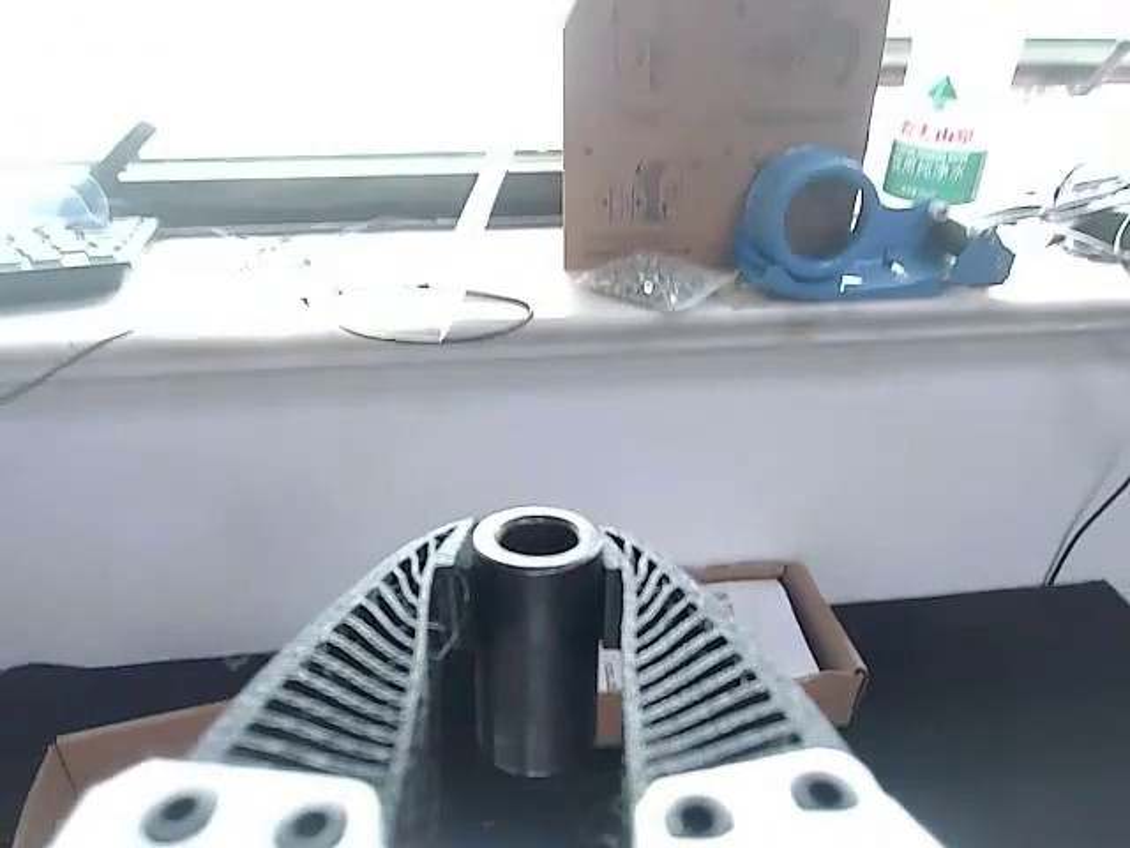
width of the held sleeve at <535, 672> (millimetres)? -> ~21 millimetres
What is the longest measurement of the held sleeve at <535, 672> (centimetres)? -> ~4.4 centimetres
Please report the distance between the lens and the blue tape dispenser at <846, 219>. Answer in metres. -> ~0.477 metres
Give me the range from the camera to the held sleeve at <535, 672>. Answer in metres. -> ~0.125 metres
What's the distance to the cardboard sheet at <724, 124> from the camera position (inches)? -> ~18.2 inches
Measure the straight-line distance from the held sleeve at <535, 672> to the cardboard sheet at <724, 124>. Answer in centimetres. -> ~40.8 centimetres
